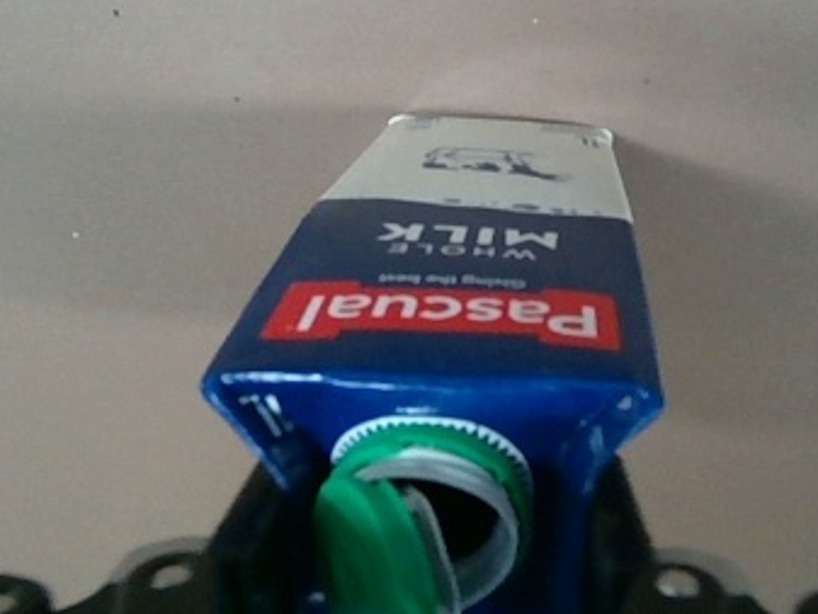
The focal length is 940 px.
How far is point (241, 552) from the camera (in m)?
0.124
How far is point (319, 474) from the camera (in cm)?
14.3
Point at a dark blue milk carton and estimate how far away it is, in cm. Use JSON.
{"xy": [438, 367], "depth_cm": 14.0}
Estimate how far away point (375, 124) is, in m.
0.321
